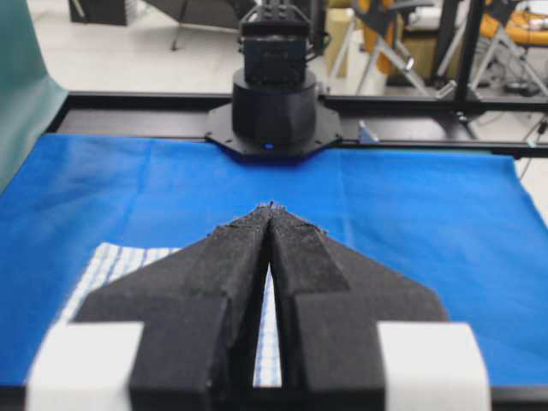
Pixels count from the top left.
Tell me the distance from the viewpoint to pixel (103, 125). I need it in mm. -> Close to 890 mm.
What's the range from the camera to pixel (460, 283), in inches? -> I'd estimate 4.2 in.
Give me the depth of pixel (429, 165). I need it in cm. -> Looks like 80.5 cm.
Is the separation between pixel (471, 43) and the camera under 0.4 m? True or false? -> false
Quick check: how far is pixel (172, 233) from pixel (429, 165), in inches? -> 15.7 in or so.
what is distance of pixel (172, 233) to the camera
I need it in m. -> Estimated at 0.639 m.
